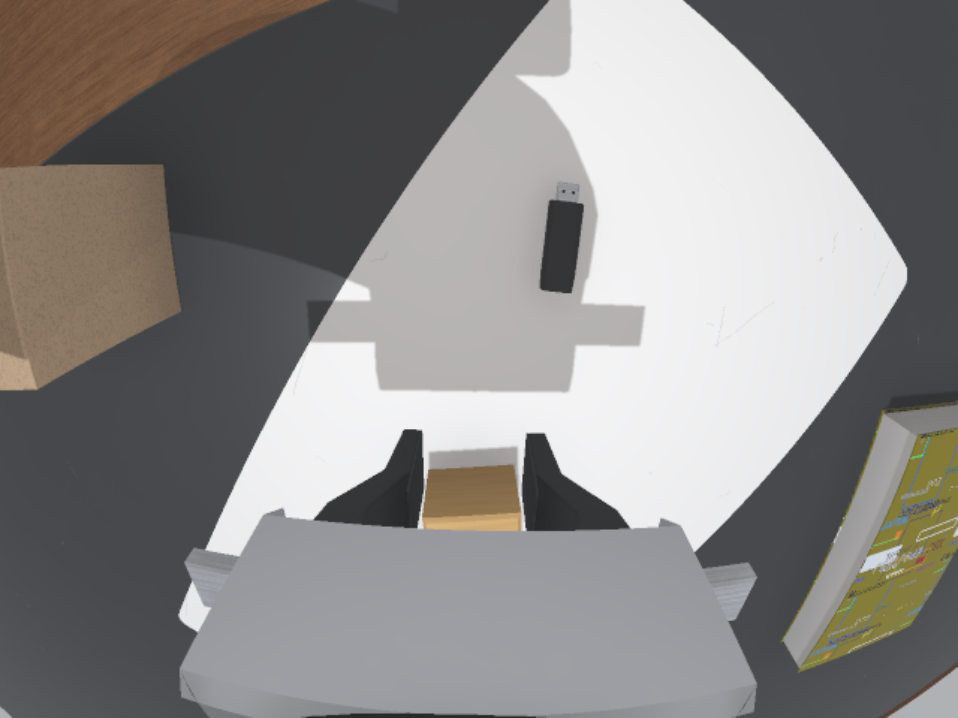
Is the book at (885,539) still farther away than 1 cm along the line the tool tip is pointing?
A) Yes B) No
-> A
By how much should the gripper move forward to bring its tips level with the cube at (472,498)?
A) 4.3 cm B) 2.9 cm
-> B
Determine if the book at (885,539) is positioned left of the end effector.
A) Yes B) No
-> B
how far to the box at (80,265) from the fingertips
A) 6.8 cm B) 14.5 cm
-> B
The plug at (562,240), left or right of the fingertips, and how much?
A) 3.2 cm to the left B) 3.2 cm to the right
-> B
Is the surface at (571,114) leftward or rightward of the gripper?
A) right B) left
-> A
